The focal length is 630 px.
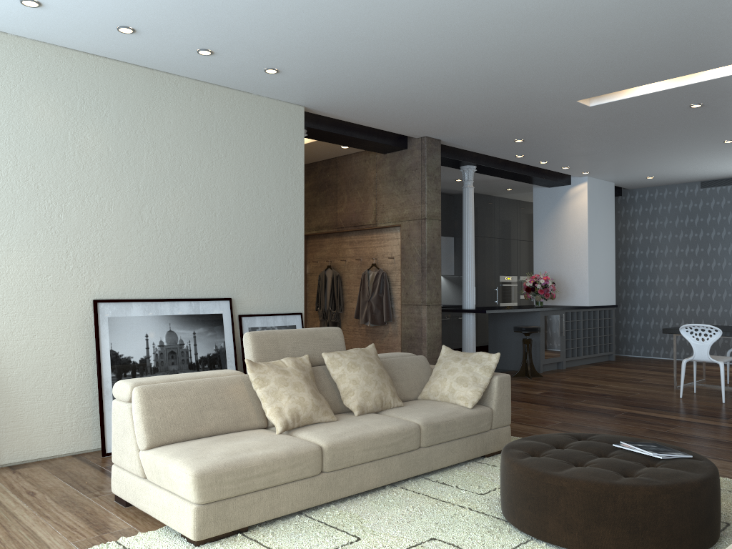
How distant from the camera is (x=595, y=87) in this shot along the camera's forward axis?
5.61 m

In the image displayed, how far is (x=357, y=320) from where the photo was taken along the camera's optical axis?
8368 millimetres

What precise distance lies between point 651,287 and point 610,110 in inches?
225

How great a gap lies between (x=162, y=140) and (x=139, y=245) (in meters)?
0.89

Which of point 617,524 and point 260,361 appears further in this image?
point 260,361

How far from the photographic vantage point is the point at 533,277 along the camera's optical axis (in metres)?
9.71

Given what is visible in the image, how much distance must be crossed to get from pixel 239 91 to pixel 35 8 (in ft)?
6.30

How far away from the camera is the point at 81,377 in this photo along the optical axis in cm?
471

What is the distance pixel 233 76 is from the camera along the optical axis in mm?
5321

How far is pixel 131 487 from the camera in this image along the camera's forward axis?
135 inches

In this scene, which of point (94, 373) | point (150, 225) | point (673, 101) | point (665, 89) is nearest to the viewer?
point (94, 373)

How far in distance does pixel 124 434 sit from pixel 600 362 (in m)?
8.72

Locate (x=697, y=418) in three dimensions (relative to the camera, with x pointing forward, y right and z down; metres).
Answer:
(5.93, 3.10, 1.35)

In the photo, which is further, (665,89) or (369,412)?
(665,89)

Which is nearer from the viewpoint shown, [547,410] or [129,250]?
[129,250]

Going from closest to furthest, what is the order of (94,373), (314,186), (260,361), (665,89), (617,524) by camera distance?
1. (617,524)
2. (260,361)
3. (94,373)
4. (665,89)
5. (314,186)

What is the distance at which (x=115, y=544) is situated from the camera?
9.76ft

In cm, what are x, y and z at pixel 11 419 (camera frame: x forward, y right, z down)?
(438, -245, 100)

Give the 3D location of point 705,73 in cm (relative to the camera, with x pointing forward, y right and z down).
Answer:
(544, 291, -172)

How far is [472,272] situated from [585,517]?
19.5 feet

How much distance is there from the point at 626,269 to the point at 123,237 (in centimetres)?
925

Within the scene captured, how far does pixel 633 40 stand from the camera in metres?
4.55

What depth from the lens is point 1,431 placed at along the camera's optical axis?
4341 mm
